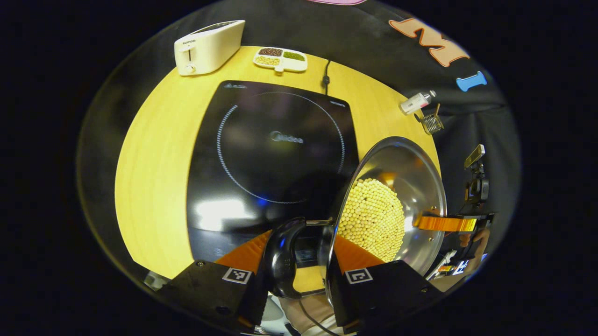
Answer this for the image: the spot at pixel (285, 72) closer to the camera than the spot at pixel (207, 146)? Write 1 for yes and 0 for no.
0
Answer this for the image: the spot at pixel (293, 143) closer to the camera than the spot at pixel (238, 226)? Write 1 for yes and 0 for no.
0
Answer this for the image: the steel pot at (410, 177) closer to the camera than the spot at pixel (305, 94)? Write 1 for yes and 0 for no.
1
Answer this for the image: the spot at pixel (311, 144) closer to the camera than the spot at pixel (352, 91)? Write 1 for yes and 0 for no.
1
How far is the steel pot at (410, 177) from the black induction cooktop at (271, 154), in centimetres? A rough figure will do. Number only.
22
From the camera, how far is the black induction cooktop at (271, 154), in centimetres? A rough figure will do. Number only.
20
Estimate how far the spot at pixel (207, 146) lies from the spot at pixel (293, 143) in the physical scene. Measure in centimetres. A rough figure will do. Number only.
12
